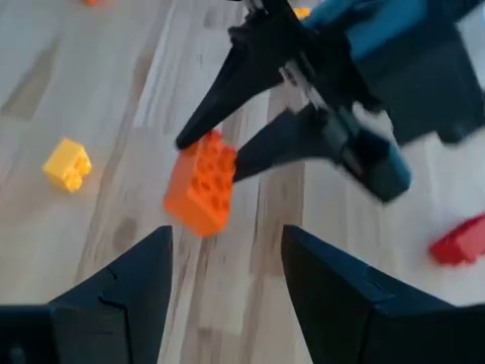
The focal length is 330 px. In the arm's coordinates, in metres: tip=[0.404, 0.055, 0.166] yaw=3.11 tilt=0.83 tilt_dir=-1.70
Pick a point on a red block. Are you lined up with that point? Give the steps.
Red block: at (475, 237)
Spot straight below the gripper: (190, 300)
Error right in the picture: about 0.244 m
Error up in the picture: about 0.051 m
Picture right, in the arm's axes = (cos(yaw), sin(yaw)) = (cos(3.11), sin(3.11)) = (-1.000, 0.032)
Picture up, in the arm's axes = (-sin(yaw), cos(yaw)) = (-0.032, -1.000)
Move = error right * picture right + error up * picture up = 0.244 * (-1.000, 0.032) + 0.051 * (-0.032, -1.000) = (-0.246, -0.043) m
Goal = tip + move = (0.404, 0.055) + (-0.246, -0.043) = (0.158, 0.012) m
Length of the move = sqrt((-0.246)^2 + (-0.043)^2) = 0.250 m
Lined up (within 0.02 m)? 0.250 >= 0.02, so no
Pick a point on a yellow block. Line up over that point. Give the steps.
Yellow block: at (67, 166)
Spot straight below the gripper: (190, 300)
Error right in the picture: about -0.104 m
Error up in the picture: about 0.097 m
Picture right, in the arm's axes = (cos(yaw), sin(yaw)) = (cos(3.11), sin(3.11)) = (-1.000, 0.032)
Picture up, in the arm's axes = (-sin(yaw), cos(yaw)) = (-0.032, -1.000)
Move = error right * picture right + error up * picture up = -0.104 * (-1.000, 0.032) + 0.097 * (-0.032, -1.000) = (0.101, -0.100) m
Goal = tip + move = (0.404, 0.055) + (0.101, -0.100) = (0.505, -0.045) m
Length of the move = sqrt(0.101^2 + (-0.100)^2) = 0.142 m
Already lined up (within 0.02 m)? 0.142 >= 0.02, so no
